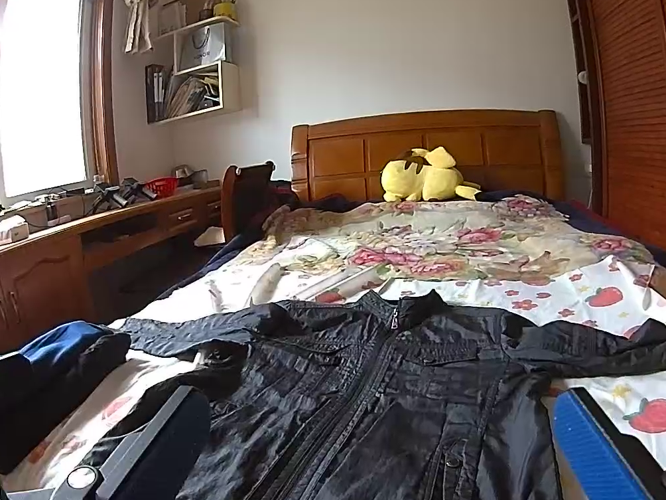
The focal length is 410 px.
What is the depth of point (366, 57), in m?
1.99
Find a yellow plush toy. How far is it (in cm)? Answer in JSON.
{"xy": [424, 174], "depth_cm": 184.9}
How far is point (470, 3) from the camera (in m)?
1.81
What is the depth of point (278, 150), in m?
2.21
